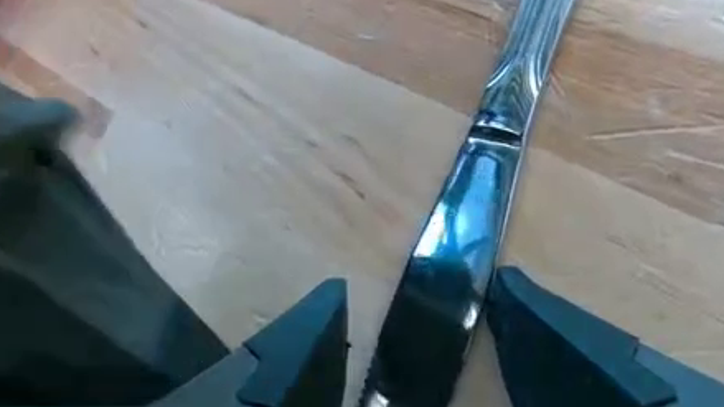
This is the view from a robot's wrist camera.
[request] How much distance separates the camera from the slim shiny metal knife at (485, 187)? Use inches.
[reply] Approx. 4.1 inches.
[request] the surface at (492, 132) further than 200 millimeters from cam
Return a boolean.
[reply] False
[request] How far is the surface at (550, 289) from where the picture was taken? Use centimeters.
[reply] Approx. 9.9 centimeters.
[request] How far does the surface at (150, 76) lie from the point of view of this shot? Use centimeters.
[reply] Approx. 15.7 centimeters.
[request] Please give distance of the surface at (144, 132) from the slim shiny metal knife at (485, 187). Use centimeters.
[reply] Approx. 10.1 centimeters.
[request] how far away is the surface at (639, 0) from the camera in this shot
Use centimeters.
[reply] Approx. 10.1 centimeters.
